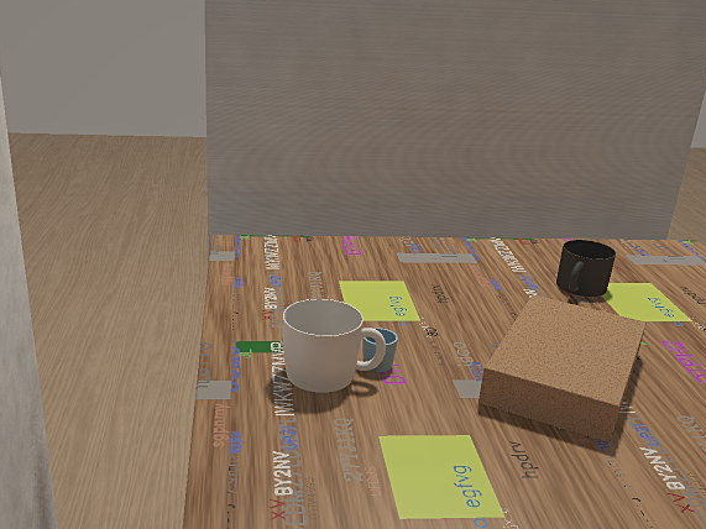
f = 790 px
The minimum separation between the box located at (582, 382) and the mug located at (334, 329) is 11 centimeters.
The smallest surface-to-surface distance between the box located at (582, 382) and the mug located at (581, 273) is 10 centimeters.
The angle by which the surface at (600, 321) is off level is 0 deg.
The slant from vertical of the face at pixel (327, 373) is 7 deg.
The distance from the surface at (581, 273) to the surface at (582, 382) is 32 centimeters.
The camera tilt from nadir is 66 deg.
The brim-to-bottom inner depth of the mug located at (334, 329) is 7 centimeters.
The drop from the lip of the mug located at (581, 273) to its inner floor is 5 centimeters.
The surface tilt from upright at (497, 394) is 0 deg.
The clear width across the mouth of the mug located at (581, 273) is 7 centimeters.
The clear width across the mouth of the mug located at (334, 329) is 9 centimeters.
